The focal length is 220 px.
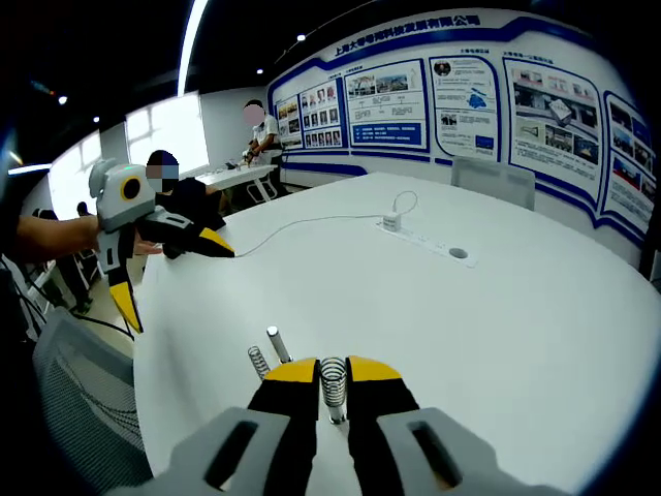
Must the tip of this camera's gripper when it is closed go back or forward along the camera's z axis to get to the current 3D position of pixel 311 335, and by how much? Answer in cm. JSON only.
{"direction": "forward", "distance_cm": 13.5}

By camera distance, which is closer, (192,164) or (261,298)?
(261,298)

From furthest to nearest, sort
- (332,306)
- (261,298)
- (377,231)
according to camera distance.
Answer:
(377,231), (261,298), (332,306)

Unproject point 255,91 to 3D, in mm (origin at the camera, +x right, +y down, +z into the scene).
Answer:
(-1755, -3660, 3599)

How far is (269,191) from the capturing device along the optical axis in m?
2.379

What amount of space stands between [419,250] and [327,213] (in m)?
0.313

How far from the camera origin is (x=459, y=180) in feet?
2.760

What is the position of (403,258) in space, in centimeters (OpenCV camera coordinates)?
(12.8, 0.6, 39.0)

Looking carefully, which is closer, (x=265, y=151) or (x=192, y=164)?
(x=265, y=151)

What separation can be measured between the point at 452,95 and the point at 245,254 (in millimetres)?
2178

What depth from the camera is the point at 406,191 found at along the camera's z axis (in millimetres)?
788

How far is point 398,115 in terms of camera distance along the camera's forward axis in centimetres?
196.6

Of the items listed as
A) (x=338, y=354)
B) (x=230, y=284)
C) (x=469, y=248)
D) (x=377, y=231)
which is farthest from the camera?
(x=377, y=231)

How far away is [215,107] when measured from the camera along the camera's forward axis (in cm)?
324.1

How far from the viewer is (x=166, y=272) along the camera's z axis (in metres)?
0.428

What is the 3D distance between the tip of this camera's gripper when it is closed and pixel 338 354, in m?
0.118

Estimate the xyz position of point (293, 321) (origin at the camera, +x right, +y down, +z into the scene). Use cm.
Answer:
(-5.5, 9.0, 28.3)

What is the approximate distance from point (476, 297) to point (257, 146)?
2982 millimetres

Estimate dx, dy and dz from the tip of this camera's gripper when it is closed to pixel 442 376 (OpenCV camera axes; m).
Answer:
(0.112, 0.068, 0.061)

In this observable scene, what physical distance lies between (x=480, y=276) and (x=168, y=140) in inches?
194.62

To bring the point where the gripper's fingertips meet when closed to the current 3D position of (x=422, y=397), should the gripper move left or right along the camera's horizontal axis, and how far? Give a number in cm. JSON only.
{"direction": "right", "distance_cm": 8.4}

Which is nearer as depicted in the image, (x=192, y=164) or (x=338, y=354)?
(x=338, y=354)

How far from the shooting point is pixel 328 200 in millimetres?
740

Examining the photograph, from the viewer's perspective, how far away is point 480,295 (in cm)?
28.1

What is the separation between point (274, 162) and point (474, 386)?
2.739 m

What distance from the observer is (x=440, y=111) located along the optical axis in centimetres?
157.7

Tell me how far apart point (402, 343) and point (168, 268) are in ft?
1.810
